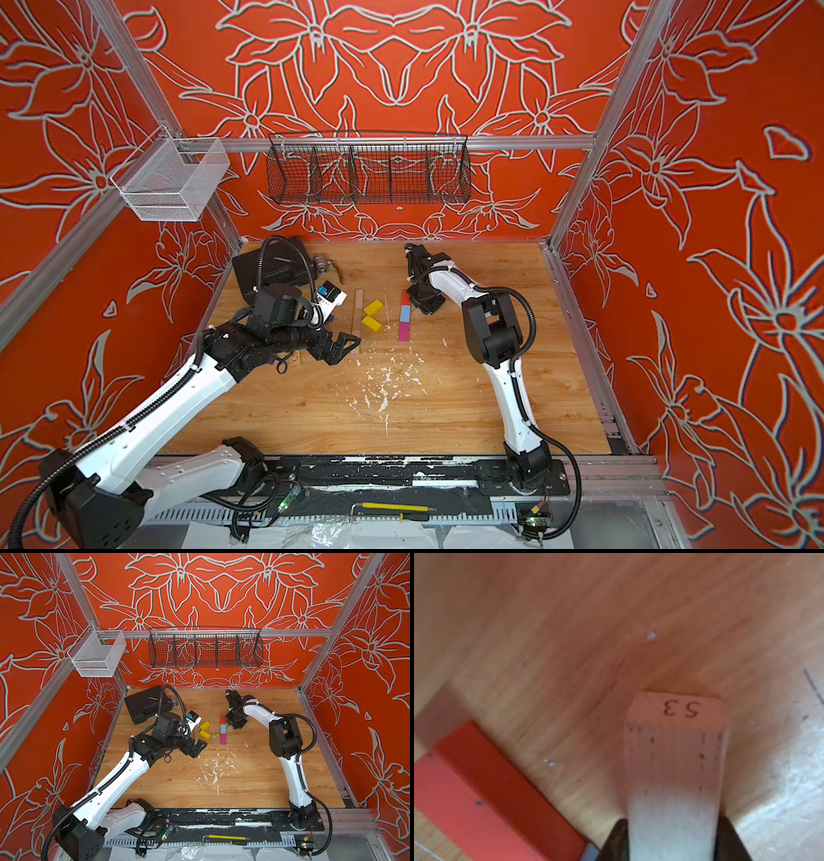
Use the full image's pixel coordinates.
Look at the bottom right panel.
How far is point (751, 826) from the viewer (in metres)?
0.09

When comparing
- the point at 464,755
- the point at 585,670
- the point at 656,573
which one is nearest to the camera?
the point at 656,573

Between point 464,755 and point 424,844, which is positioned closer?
point 464,755

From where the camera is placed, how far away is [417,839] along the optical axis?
6.62 inches

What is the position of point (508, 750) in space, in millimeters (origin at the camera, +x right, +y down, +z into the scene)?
(-38, 13, 116)

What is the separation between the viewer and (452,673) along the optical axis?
0.11 m

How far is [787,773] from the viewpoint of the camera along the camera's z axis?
0.08 m

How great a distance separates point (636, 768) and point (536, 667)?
4.3cm

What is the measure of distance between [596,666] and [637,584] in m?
0.03

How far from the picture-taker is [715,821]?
7.6 cm

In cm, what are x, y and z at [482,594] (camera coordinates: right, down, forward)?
(-3.8, -3.1, 8.9)

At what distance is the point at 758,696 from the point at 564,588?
0.06 m

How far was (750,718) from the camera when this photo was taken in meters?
0.08

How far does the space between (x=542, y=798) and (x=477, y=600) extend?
0.222 ft

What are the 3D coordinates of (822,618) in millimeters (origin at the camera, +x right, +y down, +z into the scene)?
(47, -19, 58)

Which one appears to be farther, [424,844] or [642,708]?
[424,844]

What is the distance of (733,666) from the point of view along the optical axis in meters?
0.07

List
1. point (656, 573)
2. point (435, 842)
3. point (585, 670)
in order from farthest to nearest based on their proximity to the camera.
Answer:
1. point (435, 842)
2. point (585, 670)
3. point (656, 573)

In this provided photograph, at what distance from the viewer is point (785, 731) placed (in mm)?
74

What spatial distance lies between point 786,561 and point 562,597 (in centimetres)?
5.7

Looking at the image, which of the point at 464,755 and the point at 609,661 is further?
the point at 464,755

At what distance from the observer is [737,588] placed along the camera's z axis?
62 millimetres

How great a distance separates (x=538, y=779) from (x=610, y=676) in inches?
2.07
